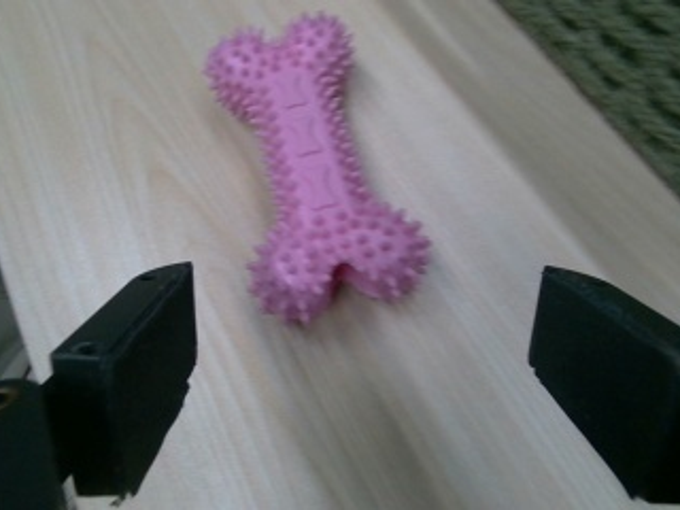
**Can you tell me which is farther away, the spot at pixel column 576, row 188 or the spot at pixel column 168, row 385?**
The spot at pixel column 576, row 188 sits farther back.

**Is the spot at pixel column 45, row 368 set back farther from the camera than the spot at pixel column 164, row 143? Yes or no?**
no

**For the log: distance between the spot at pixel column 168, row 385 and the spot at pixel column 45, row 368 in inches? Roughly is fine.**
About 4 inches, straight-line.

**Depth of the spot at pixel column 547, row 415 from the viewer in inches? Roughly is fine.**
Looks like 6 inches.

